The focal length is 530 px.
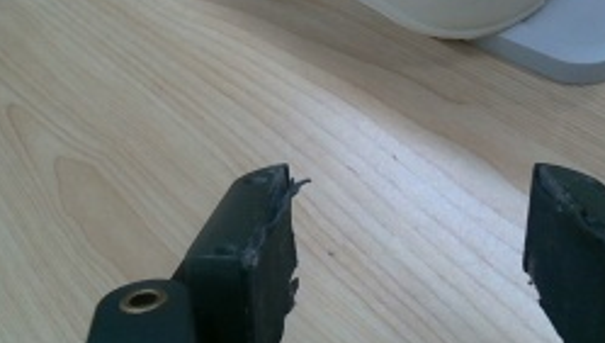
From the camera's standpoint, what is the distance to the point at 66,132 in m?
0.28

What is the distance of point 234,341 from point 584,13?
0.18 meters

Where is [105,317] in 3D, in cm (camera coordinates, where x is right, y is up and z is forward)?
(-2.4, -1.8, 6.9)

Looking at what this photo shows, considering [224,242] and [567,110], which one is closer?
[224,242]

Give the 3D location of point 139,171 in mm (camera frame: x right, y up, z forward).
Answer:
(-72, 0, 248)

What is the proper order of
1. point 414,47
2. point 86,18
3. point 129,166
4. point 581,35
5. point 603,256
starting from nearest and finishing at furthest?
point 603,256 → point 581,35 → point 414,47 → point 129,166 → point 86,18

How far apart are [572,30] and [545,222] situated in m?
0.13

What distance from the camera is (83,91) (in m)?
0.29

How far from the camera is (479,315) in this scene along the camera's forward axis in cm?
16.5

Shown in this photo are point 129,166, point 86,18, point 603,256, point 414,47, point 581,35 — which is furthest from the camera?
point 86,18

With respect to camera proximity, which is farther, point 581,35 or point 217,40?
point 217,40

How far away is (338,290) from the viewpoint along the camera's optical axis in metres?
0.19

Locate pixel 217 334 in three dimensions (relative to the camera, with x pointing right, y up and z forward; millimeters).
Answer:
(-11, -23, 75)

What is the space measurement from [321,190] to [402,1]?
0.08 m

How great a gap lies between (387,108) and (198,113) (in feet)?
0.30

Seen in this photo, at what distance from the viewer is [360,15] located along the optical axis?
244mm

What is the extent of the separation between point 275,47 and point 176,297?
19.7cm

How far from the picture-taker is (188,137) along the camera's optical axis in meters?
0.25

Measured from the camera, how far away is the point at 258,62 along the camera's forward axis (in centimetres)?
25.4

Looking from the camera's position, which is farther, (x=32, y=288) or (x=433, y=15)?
(x=32, y=288)

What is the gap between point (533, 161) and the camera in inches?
7.13

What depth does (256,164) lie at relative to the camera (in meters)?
0.23

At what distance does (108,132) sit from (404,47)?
0.15m
